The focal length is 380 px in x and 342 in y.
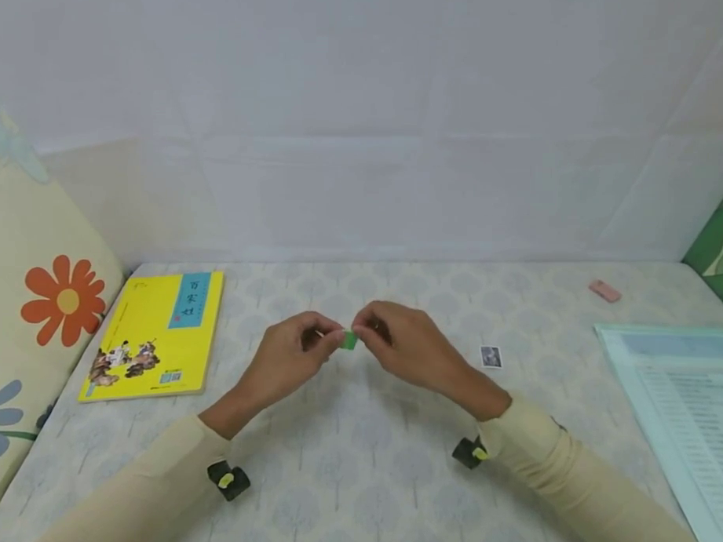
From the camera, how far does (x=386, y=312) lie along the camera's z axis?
0.43m

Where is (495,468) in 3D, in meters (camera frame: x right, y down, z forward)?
(0.161, 0.261, 0.464)

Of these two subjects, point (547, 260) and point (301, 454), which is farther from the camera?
point (547, 260)

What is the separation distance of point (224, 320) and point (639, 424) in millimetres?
598

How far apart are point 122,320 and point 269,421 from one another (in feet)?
1.00

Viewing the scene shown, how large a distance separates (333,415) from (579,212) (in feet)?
1.68

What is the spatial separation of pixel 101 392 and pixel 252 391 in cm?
27.7

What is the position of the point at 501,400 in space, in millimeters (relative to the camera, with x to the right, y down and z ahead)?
(138, 142, 385)

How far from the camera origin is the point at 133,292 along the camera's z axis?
0.62m

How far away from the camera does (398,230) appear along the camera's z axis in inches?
26.09

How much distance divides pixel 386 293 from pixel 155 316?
0.38 meters

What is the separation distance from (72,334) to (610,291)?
0.85 metres

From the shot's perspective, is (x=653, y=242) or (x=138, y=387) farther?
(x=653, y=242)

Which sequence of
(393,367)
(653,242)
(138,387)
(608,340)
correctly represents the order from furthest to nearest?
(653,242) > (608,340) > (138,387) > (393,367)

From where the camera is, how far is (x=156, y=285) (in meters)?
0.64

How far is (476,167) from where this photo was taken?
22.52 inches

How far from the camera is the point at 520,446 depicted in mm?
364

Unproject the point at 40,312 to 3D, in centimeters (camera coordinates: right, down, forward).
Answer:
(-42.8, 6.1, 49.2)

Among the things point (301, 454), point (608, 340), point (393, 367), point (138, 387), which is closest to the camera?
point (393, 367)

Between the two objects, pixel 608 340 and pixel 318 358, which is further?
pixel 608 340

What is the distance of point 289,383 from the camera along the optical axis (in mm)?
390

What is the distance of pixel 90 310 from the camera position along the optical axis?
586mm

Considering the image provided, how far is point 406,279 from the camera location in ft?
2.24
